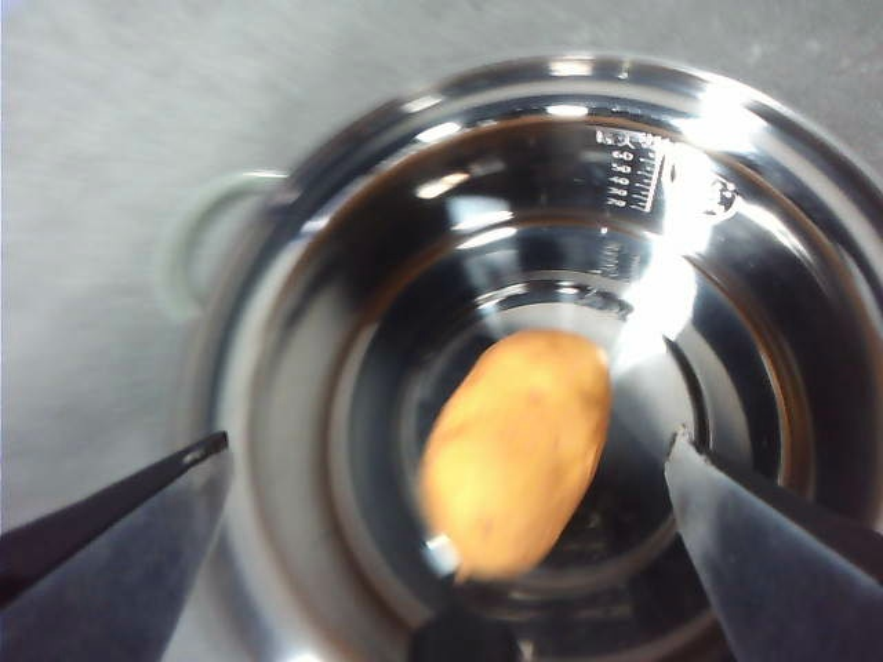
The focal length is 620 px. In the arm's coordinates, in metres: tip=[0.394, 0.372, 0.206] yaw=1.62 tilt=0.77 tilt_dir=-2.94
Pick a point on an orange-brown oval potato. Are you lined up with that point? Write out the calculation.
Orange-brown oval potato: pixel (518, 444)
Going straight down, the gripper lands at: (484, 497)
Offset right in the picture ≈ 0.012 m
Offset up in the picture ≈ 0.016 m
Picture right, in the arm's axes = (cos(yaw), sin(yaw)) = (cos(1.62), sin(1.62)) = (-0.049, 0.999)
Picture up, in the arm's axes = (-sin(yaw), cos(yaw)) = (-0.999, -0.049)
Move = offset right · picture right + offset up · picture up = 0.012 · (-0.049, 0.999) + 0.016 · (-0.999, -0.049) = (-0.017, 0.011) m
New position = tip + move = (0.394, 0.372) + (-0.017, 0.011) = (0.377, 0.383) m
Distance to move = √((-0.017)² + 0.011²) = 0.02025 m
Lined up (within 0.02 m)? 0.02025 ≥ 0.02, so no
